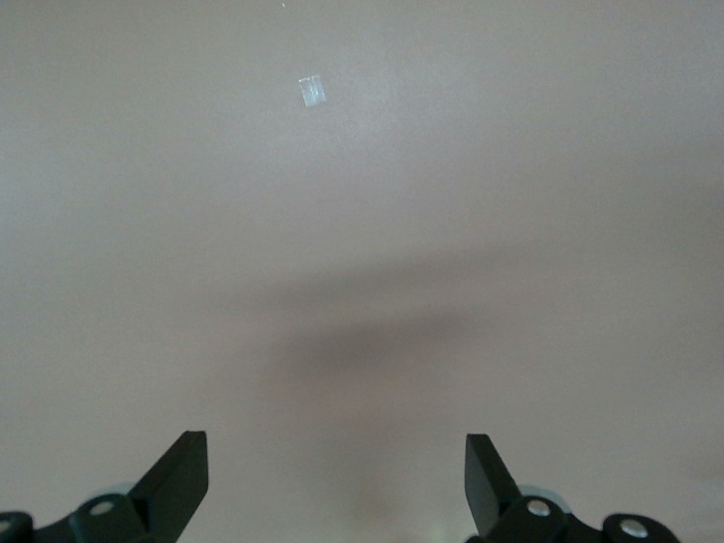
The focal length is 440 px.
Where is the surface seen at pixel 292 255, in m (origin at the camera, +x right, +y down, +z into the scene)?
(-0.089, -0.026, 0.533)

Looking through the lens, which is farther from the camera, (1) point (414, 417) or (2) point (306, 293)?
(1) point (414, 417)

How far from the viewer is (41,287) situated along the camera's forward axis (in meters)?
0.545

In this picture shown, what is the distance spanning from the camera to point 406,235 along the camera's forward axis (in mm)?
527

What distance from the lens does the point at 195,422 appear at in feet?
1.934

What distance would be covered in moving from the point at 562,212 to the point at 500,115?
0.135 meters

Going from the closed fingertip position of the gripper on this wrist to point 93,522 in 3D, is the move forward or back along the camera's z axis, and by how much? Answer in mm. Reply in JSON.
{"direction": "back", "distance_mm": 66}

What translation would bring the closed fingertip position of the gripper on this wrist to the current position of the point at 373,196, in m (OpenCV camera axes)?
(0.020, -0.156, 0.352)

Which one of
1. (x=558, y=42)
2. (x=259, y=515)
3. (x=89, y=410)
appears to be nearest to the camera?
(x=558, y=42)

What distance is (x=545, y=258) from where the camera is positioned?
0.532m

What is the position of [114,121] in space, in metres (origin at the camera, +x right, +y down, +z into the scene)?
(-0.286, -0.177, 0.497)

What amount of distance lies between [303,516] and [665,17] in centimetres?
76.2

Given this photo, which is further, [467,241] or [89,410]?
[89,410]

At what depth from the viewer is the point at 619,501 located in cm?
61.8

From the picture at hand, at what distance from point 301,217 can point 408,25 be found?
24.2 cm

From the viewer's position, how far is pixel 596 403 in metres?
0.579

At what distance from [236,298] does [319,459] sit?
0.252m

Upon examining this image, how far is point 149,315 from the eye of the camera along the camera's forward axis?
553 mm

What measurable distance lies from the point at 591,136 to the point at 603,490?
48.3 cm

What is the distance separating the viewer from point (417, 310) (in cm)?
54.9

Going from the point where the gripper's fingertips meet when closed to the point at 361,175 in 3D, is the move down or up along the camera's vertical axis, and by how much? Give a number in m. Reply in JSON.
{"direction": "up", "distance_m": 0.179}

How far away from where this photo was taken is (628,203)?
515 mm

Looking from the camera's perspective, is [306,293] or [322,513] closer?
[306,293]

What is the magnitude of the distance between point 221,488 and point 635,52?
75.2 centimetres

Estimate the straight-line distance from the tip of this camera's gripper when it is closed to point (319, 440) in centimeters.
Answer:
46.3

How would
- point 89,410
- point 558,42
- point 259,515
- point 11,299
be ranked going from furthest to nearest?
point 259,515, point 89,410, point 11,299, point 558,42

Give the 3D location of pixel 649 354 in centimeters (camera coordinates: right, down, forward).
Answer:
(36.8, 10.1, 56.2)
